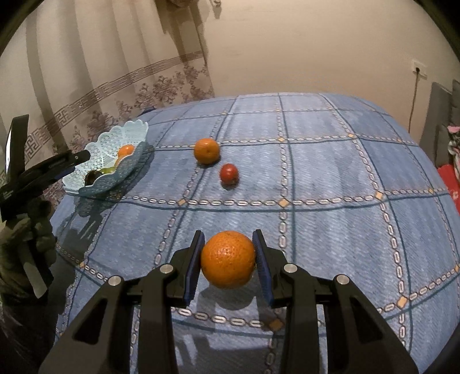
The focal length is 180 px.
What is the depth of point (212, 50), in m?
0.870
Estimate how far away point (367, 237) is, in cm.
13.5
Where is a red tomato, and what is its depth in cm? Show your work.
Pixel: (229, 172)
Endpoints: (229, 163), (229, 184)
Apparent size = 184 - 163 = 21 px
Real size ≈ 2.6 cm
Depth = focal length · real size / apparent size = 180 · 2.6 / 21 = 22.3 cm
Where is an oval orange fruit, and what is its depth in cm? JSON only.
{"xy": [229, 253], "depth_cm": 9.0}
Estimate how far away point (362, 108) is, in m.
0.307
